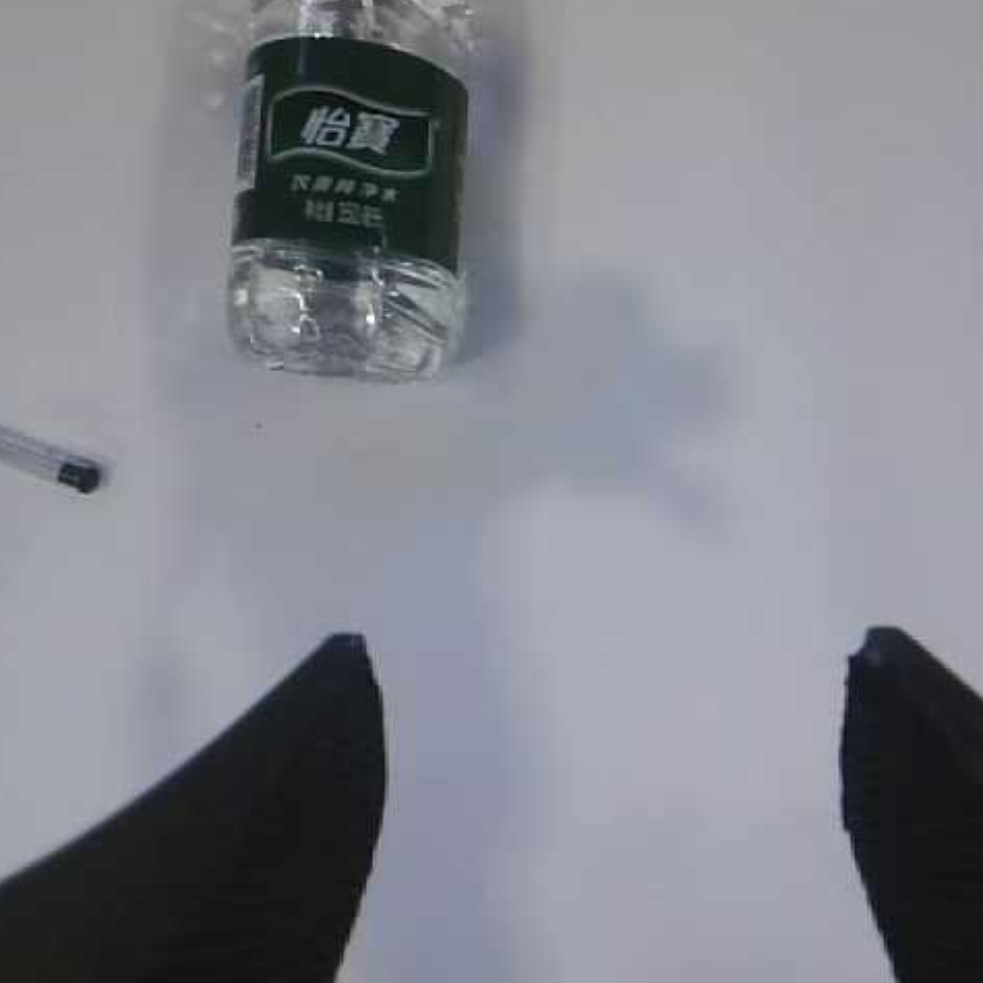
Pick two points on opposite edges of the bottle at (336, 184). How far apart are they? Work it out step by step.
True span ≈ 5.9 cm
Edge pixels: (239, 182), (462, 187)
Apparent span = √((462 - 239)² + (187 - 182)²) = 223 px
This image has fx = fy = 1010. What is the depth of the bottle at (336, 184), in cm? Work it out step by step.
Distance from the camera = focal length · true span / apparent span = 1010 · 5.9 / 223 = 26.7 cm
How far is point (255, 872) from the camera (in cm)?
8.1
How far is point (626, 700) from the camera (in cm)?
31.1
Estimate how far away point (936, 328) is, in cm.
31.8
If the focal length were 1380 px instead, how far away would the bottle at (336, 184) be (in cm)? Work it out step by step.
Distance from the camera = focal length · true span / apparent span = 1380 · 5.9 / 223 = 36.5 cm
